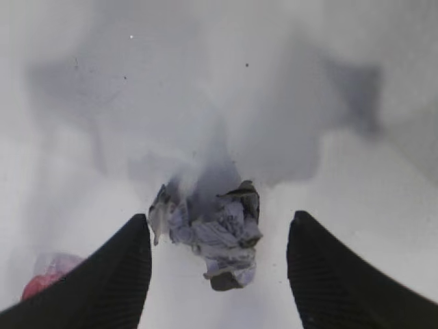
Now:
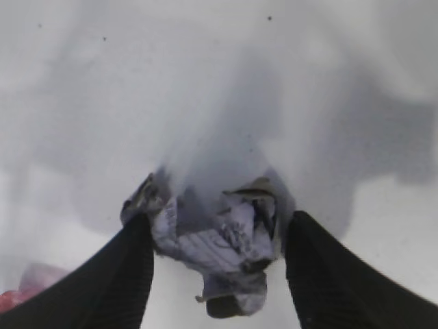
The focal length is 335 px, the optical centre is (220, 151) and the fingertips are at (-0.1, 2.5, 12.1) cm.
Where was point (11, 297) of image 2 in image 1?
[39, 281]
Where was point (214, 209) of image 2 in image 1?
[212, 208]
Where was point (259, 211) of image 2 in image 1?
[246, 207]
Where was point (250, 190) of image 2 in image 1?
[239, 190]
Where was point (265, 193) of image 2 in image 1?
[250, 191]
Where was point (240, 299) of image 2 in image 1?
[236, 275]
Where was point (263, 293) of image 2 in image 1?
[253, 268]
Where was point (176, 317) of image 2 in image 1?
[183, 293]
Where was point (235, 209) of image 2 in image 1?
[228, 206]
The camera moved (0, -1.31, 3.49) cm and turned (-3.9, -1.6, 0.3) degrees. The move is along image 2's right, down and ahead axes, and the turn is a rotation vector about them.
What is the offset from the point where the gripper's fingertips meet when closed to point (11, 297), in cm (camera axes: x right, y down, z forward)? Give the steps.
Same point in image 1: (39, 281)
Lens distortion: small
Without the rotation = (39, 281) rotated by (3.9, 1.6, -0.3) degrees = (56, 255)
Disparity in x = 56 − 11 = 45 px
Pixels from centre = 56 − 220 = -164 px
Depth = (focal length × move right − pixels from centre × move ahead) / disparity = (335 × 0 − (-164) × 3.49) / 45 = (0 − (-572.36)) / 45 = 572.36 / 45 = 12.7 cm
Right of the camera = (x − centre x) × depth / focal length = (11 − 220) × 12.7 / 335 = -7.9 cm
Down from the camera = (y − centre y) × depth / focal length = (297 − 151) × 12.7 / 335 = 5.5 cm
Offset = (right, down, depth) − fingertips = (-7.9, 5.5, 12.7) − (-0.1, 2.5, 12.1) = (-7.8, 3.0, 0.6) cm
Would the fingertips close on that exact spot? no
